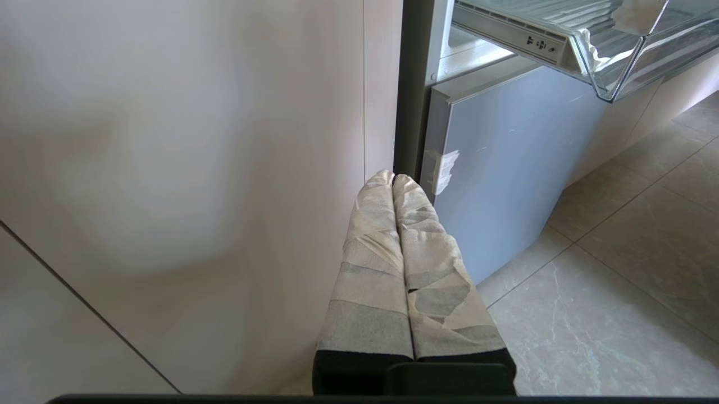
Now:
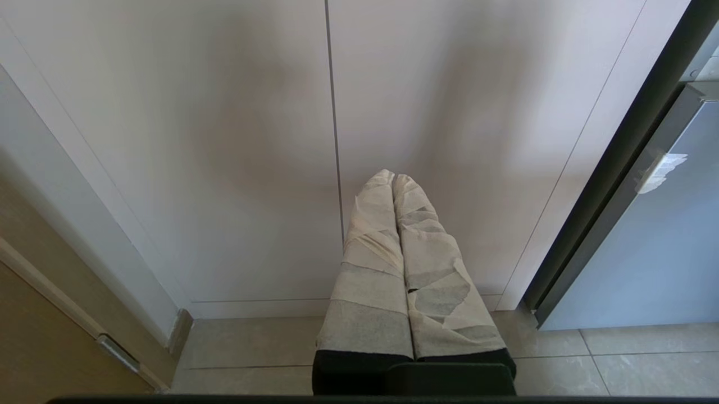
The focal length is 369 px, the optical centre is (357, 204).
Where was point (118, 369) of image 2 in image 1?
out of view
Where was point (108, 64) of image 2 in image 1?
out of view
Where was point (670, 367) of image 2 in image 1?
[587, 335]
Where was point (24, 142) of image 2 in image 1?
out of view
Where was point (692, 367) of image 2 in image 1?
[604, 331]
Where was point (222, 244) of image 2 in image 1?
hidden
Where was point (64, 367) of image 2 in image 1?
out of view
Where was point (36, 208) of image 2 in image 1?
out of view
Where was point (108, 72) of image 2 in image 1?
out of view
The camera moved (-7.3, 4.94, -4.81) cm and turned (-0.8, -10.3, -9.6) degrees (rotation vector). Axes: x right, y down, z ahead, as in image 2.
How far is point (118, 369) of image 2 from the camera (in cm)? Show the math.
Same point in image 1: out of view, so can't triangulate
Estimated depth: about 76.6 cm
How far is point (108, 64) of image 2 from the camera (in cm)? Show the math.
Same point in image 1: out of view, so can't triangulate
Estimated depth: about 55.1 cm
